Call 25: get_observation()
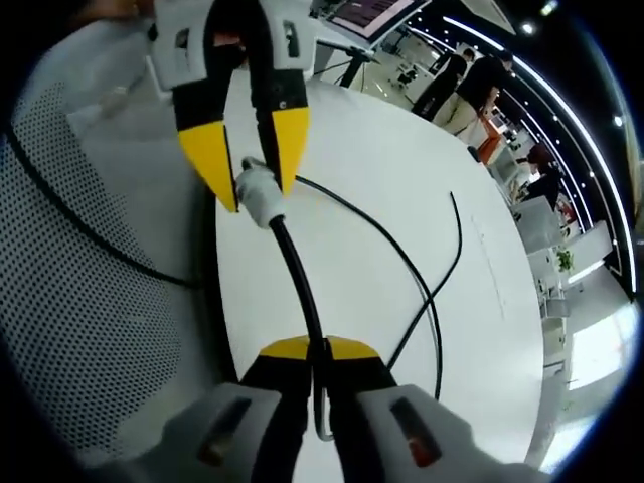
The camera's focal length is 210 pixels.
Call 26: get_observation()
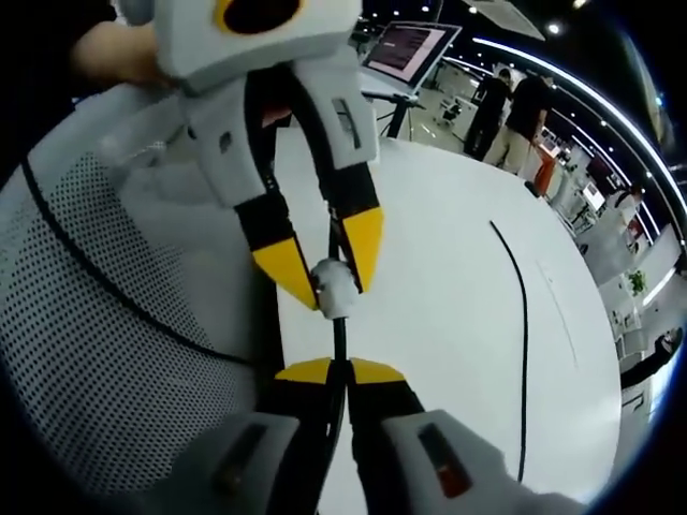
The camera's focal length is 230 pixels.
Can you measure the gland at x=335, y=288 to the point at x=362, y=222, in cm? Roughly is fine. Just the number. 4
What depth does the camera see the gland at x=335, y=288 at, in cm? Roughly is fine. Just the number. 11
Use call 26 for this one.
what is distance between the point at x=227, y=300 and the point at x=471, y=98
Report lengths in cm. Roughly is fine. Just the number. 548
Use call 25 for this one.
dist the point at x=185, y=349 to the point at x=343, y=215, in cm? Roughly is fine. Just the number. 24
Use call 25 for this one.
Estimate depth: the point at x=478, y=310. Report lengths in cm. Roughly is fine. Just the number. 32
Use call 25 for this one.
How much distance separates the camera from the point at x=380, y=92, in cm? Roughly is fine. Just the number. 273
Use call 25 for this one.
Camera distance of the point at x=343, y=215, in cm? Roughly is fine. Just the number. 28
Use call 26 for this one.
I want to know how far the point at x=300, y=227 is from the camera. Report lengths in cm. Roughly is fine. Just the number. 29
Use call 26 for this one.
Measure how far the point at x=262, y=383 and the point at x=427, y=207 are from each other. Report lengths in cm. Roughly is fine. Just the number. 38
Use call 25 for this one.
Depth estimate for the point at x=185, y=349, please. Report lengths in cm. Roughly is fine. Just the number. 14
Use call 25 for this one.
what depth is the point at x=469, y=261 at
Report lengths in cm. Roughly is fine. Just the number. 37
